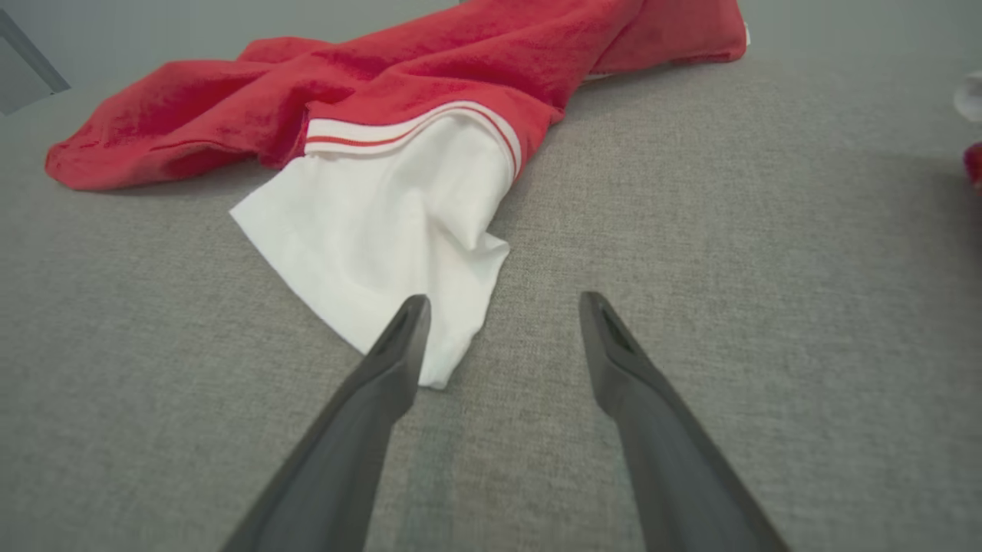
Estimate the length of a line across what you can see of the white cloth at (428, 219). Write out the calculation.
True span ≈ 9.5 cm
Opposite edges: (318, 314), (510, 151)
Apparent span = √((510 - 318)² + (314 - 151)²) = 252 px
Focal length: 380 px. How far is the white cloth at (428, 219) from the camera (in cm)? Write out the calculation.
Depth = focal length × true span / apparent span = 380 × 9.5 / 252 = 14.3 cm
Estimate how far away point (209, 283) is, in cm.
15.6
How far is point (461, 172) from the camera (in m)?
0.146
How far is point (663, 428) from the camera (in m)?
0.068
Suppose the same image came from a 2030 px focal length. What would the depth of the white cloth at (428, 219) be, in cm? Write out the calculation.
Depth = focal length × true span / apparent span = 2030 × 9.5 / 252 = 76.5 cm
